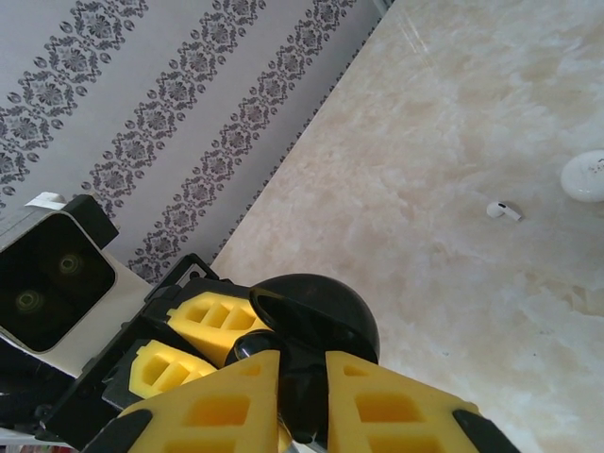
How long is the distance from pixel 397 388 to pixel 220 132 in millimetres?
661

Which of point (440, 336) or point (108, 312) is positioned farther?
point (440, 336)

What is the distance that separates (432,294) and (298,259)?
0.689ft

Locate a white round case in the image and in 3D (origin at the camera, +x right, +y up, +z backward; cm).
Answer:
[586, 175], at (24.6, 4.8, -31.8)

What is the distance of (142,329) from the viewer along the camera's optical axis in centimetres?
16.4

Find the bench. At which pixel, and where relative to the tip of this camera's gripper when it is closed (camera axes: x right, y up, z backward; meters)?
(453,302), offset (0.147, -0.035, -0.268)

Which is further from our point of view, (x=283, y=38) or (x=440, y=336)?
(x=283, y=38)

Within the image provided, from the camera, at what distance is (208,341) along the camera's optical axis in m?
0.139

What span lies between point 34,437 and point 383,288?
1.083ft

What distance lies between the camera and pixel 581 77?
1.258ft

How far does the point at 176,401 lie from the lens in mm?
67

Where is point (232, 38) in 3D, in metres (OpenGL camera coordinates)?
(-0.119, 0.329, -0.631)

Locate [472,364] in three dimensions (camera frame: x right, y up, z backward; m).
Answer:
(0.150, -0.118, -0.324)

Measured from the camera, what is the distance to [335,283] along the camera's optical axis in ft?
0.358

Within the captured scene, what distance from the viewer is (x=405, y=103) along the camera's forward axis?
54.5cm

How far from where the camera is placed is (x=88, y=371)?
5.84 inches

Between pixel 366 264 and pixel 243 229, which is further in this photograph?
pixel 243 229

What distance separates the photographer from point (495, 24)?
1.640 feet

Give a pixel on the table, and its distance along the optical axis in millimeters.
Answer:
(472, 311), 346 millimeters

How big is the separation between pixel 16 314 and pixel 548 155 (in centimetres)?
43.4

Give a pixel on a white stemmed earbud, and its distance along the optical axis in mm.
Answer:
(503, 210), 363 mm
